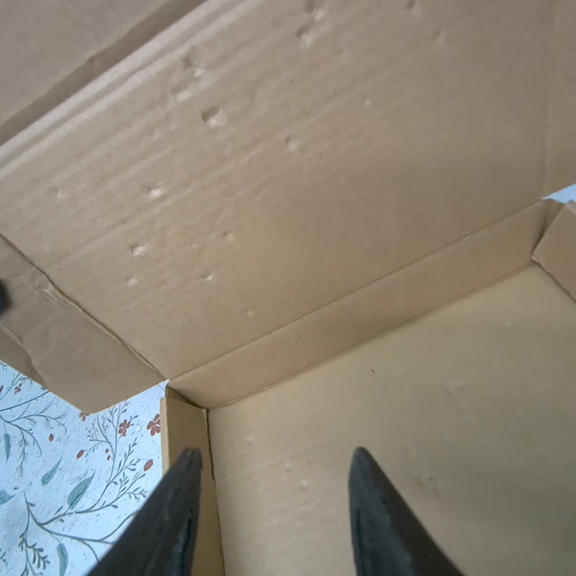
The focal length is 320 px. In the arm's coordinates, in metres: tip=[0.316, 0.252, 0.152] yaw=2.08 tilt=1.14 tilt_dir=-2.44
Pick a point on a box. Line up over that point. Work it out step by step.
Box: pixel (232, 212)
Going straight down, the gripper lands at: (357, 501)
Error right in the image ~ -0.015 m
Error up in the image ~ 0.096 m
Image right, in the arm's axes = (cos(yaw), sin(yaw)) = (cos(2.08), sin(2.08)) = (-0.487, 0.873)
Image up, in the arm's axes = (-sin(yaw), cos(yaw)) = (-0.873, -0.487)
Move = error right * image right + error up * image up = -0.015 * (-0.487, 0.873) + 0.096 * (-0.873, -0.487) = (-0.077, -0.060) m
Target = tip + move = (0.316, 0.252) + (-0.077, -0.060) = (0.239, 0.192) m
Length of the move = sqrt((-0.077)**2 + (-0.060)**2) = 0.098 m
Lined up already (within 0.02 m)? 0.098 >= 0.02, so no
